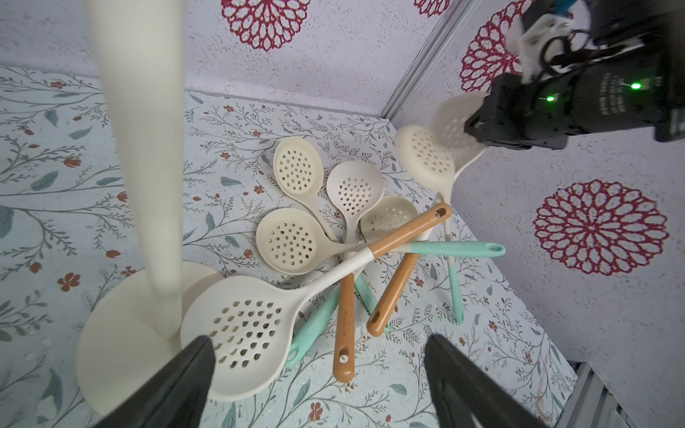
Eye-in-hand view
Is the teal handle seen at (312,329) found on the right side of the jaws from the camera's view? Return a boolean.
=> False
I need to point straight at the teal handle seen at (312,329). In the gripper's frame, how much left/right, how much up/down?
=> Shift 16mm left and 158mm down.
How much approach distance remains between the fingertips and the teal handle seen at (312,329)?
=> 134mm from the fingertips.
